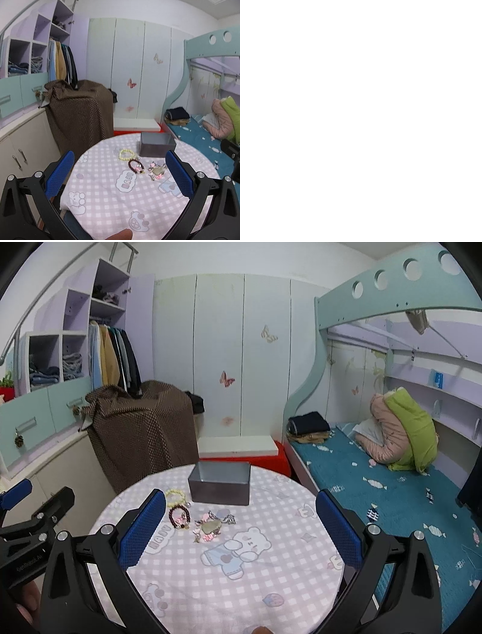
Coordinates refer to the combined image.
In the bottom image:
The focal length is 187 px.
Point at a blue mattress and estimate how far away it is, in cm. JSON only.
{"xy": [376, 483], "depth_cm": 85.9}
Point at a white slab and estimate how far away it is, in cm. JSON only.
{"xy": [241, 450], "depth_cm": 137.0}
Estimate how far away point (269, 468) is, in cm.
137.8
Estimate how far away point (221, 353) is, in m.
1.37
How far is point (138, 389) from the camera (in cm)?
127.1
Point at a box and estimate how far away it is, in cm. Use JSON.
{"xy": [220, 483], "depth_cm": 40.1}
